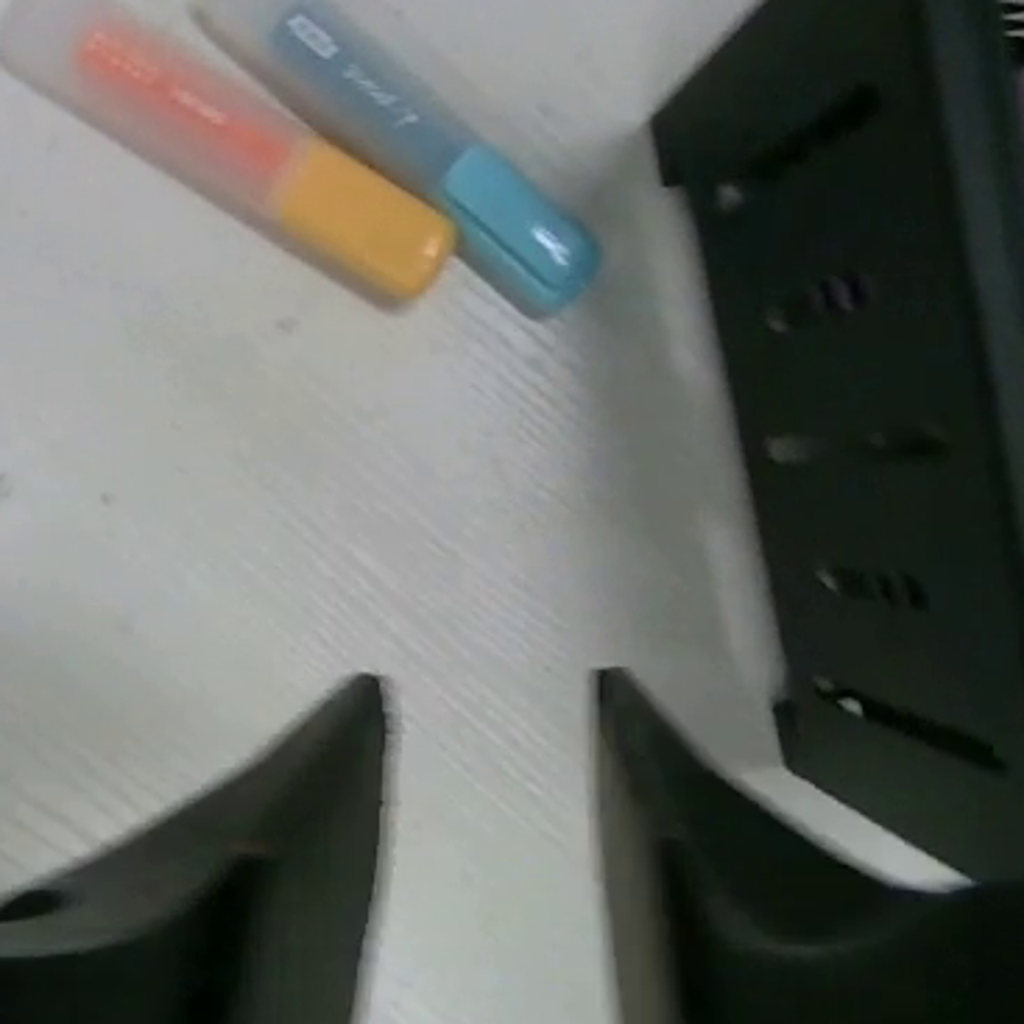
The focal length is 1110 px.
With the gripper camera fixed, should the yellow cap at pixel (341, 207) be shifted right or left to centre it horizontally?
Right.
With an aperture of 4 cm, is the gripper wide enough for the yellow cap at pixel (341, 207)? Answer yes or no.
Yes.
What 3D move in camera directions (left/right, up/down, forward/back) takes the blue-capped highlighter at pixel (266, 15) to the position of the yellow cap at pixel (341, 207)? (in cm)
Right: 1.9 cm, then down: 4.9 cm, then back: 0.2 cm.
